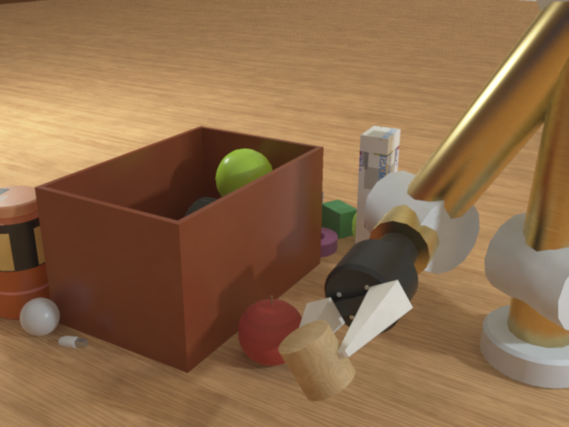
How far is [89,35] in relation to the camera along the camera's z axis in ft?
10.000

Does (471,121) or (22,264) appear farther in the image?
(22,264)

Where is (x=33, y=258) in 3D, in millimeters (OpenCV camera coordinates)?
(-290, 52, 783)

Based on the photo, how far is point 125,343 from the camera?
749 mm

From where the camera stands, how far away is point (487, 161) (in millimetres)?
689

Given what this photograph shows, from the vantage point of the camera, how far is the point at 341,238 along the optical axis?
102.7cm

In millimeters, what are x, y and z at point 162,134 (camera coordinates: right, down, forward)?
(-281, -183, 1560)

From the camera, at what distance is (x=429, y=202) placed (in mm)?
733

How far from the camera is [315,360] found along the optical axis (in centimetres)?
56.2

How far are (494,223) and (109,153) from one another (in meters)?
0.793

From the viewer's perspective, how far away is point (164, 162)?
91.5 centimetres

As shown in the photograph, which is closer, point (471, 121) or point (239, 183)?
point (471, 121)

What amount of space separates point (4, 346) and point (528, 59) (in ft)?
2.054

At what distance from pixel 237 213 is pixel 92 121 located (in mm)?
1045

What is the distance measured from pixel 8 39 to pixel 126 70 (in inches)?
38.32

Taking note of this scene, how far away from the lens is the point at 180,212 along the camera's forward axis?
967 mm

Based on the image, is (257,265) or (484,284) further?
(484,284)
